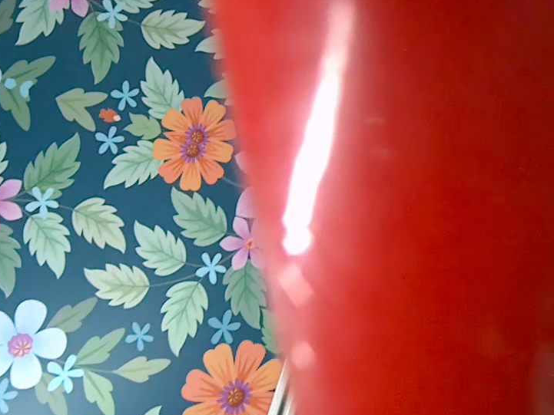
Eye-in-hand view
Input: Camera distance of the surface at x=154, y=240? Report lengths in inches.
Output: The depth is 27.2 in.
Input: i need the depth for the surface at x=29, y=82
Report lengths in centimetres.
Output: Estimated at 69.0 cm.
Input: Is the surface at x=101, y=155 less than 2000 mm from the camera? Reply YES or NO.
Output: YES
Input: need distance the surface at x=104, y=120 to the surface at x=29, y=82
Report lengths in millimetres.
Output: About 92 mm apart.
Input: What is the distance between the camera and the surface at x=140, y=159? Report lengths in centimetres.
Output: 68.6 cm, roughly.
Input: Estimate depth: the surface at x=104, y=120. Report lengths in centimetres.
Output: Somewhere near 68.6 cm.
